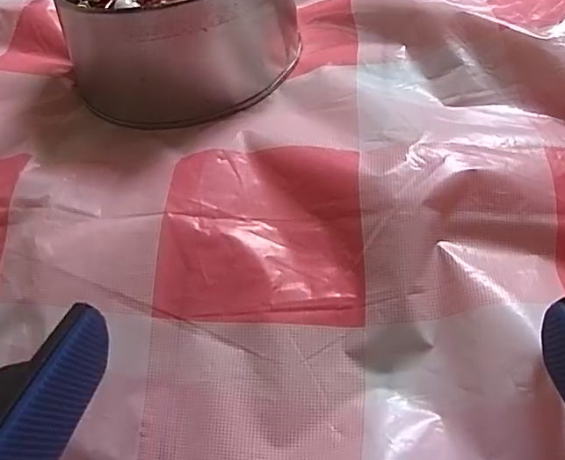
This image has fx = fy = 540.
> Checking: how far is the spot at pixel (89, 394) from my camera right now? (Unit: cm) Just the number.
11.0
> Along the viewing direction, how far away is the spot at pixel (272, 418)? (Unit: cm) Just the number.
12.6
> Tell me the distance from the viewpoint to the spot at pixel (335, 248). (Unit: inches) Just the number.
5.7
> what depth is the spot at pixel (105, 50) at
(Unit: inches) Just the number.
6.8
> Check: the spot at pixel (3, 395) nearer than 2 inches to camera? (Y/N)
N
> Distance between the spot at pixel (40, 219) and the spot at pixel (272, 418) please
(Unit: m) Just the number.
0.094
